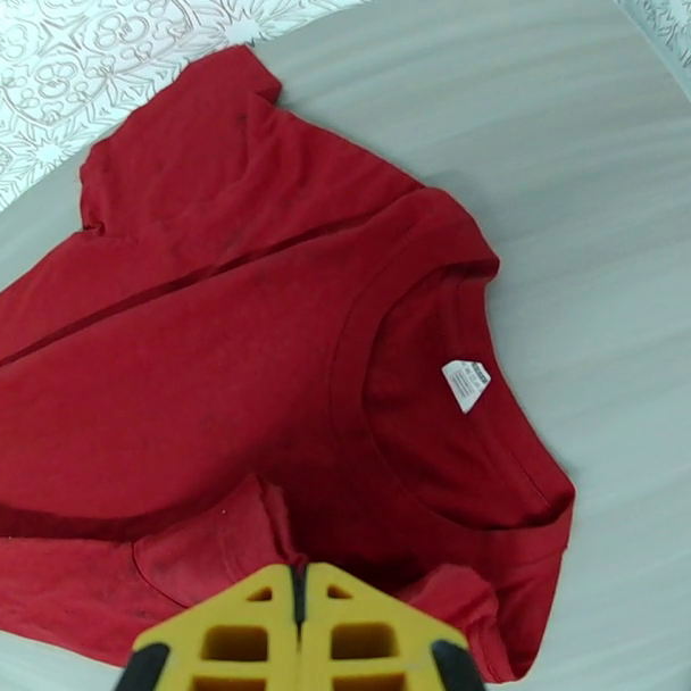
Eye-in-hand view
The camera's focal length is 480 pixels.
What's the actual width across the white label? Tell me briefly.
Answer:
Around 2.0 centimetres, I'd say.
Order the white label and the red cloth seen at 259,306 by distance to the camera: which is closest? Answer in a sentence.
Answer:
The white label is closer.
